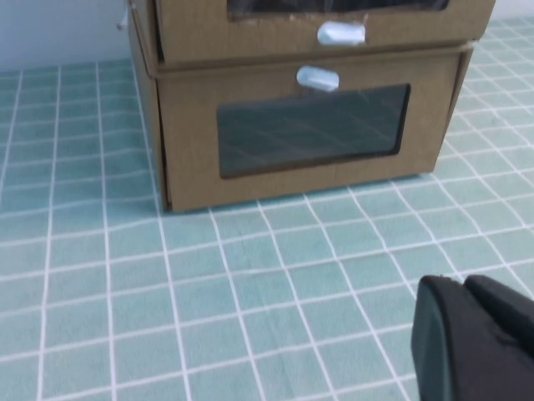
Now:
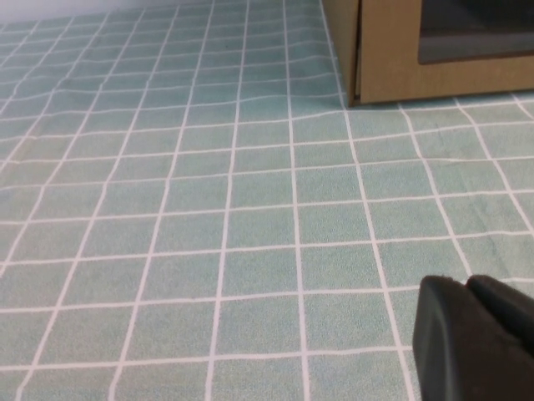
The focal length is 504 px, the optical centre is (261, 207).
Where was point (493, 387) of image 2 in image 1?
on the gripper
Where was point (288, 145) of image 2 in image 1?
[104, 263]
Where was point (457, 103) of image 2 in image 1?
[259, 204]
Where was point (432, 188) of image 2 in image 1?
[236, 304]
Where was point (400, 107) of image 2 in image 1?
[210, 211]
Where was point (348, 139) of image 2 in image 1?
[163, 252]
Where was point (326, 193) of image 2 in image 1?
[141, 320]
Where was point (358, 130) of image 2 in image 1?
[172, 241]
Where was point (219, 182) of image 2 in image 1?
[31, 317]
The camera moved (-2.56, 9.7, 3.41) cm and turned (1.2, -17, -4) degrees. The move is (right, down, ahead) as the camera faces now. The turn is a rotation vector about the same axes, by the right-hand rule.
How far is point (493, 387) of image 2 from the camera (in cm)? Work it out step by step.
In image 1: it moves with the camera, so can't triangulate
Depth ≈ 7.2 cm
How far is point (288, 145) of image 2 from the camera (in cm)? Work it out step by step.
In image 1: (104, 263)
Lens distortion: small
With the camera's turn undone = (104, 263) rotated by (-1.2, 17, 4) degrees = (254, 265)
Parallax in y = 265 − 145 = 120 px
Pixels from centre = 265 − 207 = 58 px
Depth = (focal length × move down − pixels from centre × move ahead) / parallax = (504 × 9.7 − 58 × 3.41) / 120 = (4888.8 − 197.78) / 120 = 4691.02 / 120 = 39.1 cm
